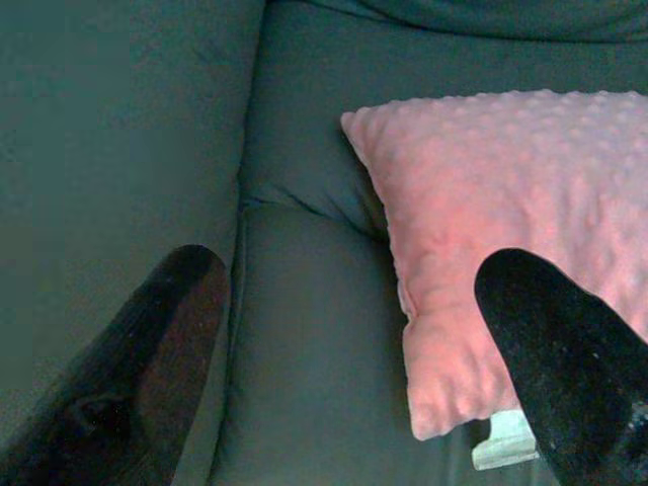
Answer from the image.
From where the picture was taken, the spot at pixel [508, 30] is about 44.1 cm away.
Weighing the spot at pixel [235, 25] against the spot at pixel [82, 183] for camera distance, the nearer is the spot at pixel [82, 183].
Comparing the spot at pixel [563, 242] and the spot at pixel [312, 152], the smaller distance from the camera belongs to the spot at pixel [563, 242].
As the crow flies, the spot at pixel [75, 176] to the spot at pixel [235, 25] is 17.0 cm.
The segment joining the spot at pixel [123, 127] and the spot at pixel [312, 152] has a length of 16.4 cm.
